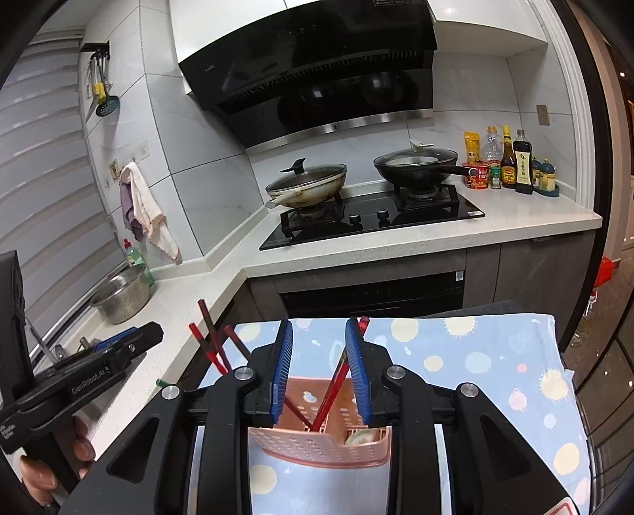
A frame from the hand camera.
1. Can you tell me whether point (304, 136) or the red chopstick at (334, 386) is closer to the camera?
The red chopstick at (334, 386).
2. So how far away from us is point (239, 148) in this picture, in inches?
Around 41.4 inches.
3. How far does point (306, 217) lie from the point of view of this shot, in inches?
Around 36.6 inches.
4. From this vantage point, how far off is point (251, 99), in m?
Around 0.788 meters.
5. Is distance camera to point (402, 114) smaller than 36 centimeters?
No.
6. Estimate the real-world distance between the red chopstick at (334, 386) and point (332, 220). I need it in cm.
Around 72.1 centimeters.
